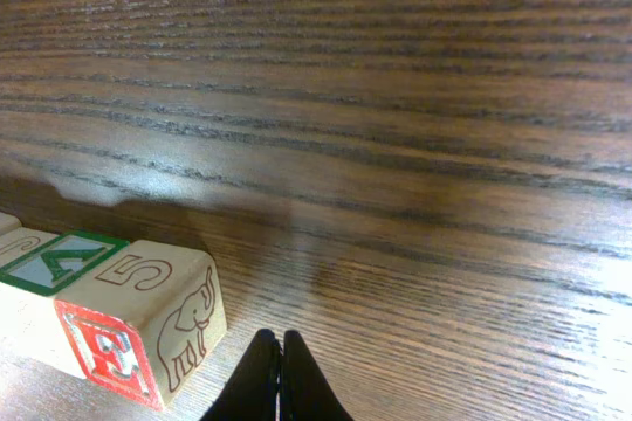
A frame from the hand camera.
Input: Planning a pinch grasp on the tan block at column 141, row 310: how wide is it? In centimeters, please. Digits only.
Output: 4.3
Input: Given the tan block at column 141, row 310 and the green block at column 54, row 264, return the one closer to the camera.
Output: tan block
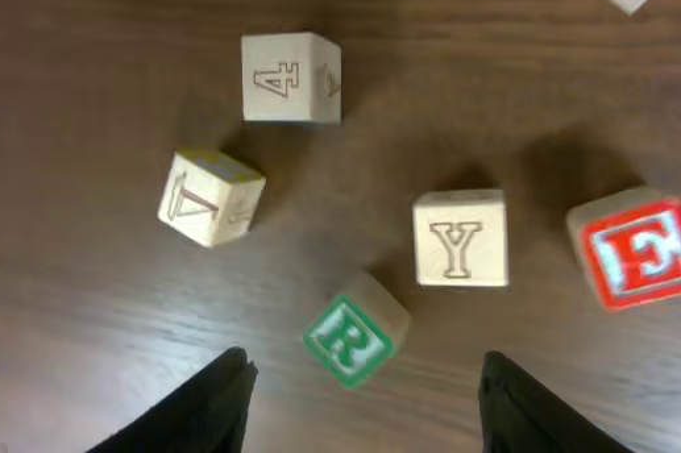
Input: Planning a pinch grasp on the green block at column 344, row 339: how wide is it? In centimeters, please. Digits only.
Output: 2.9
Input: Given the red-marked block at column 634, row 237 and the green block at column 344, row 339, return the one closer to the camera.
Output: red-marked block
